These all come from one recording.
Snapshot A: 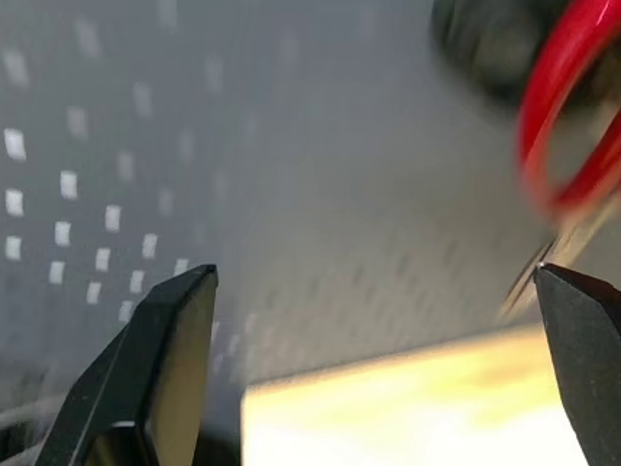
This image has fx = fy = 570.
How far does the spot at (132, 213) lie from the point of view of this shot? 237 mm
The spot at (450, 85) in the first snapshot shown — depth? 194 mm
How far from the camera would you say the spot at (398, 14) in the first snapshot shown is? 169 mm
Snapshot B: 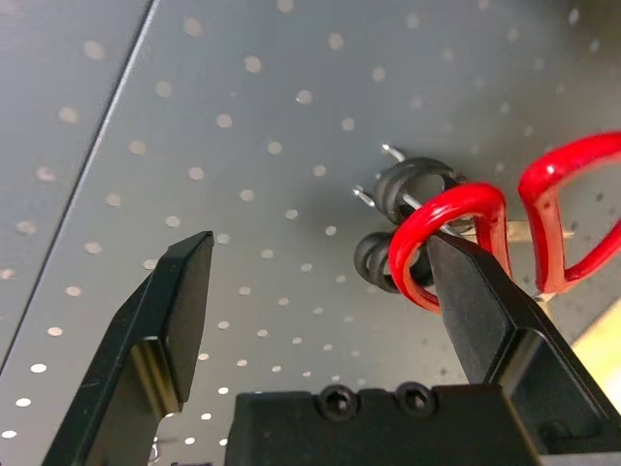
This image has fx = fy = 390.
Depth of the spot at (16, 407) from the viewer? 191 mm
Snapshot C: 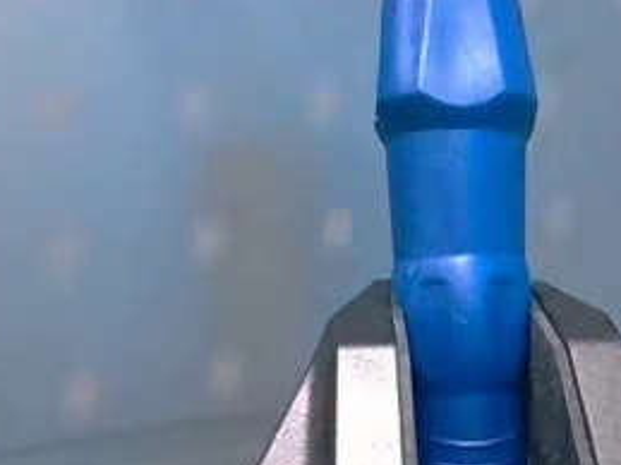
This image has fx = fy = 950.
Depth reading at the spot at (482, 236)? 166 mm
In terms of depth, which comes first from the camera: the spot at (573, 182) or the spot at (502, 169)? the spot at (502, 169)
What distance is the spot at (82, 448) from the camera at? 166 mm
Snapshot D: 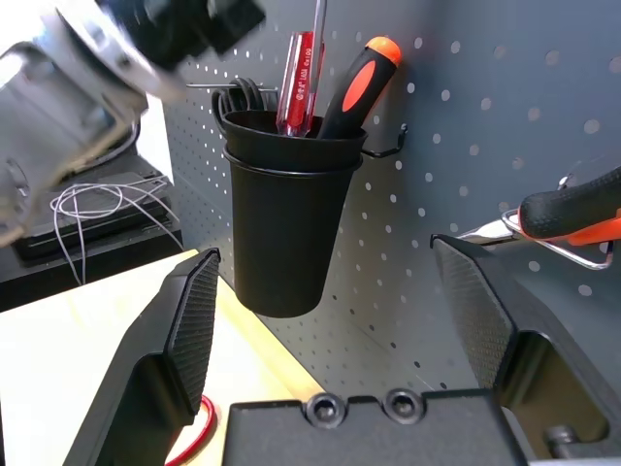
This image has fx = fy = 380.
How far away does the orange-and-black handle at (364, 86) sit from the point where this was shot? 199 mm
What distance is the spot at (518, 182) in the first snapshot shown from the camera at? 240 mm
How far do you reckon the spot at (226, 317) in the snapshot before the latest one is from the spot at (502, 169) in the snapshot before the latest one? 57 mm
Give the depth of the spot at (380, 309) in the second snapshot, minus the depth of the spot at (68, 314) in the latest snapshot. -228 mm
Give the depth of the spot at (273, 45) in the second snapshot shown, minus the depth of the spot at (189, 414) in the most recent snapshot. 54 mm
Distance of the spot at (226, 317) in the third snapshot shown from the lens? 176 mm
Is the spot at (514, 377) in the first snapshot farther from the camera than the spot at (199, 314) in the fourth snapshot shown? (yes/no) yes
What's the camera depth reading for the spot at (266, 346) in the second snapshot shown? 227 mm
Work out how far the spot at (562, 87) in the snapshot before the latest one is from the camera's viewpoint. 205 mm
